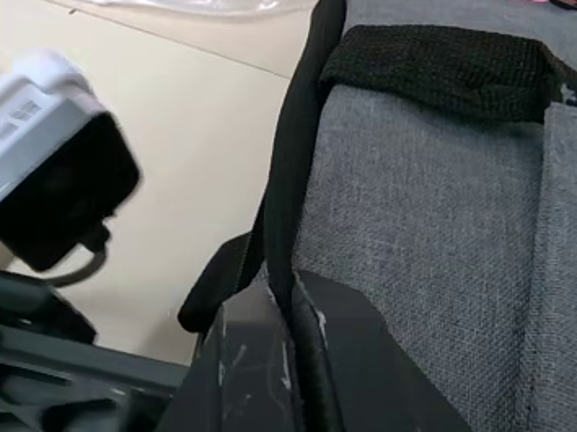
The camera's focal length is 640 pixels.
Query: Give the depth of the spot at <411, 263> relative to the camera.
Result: 11.3 centimeters
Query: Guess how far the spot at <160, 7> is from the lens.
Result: 41.4 centimeters
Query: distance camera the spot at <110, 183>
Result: 16.2 centimeters
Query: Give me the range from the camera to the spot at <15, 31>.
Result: 41.9 centimeters
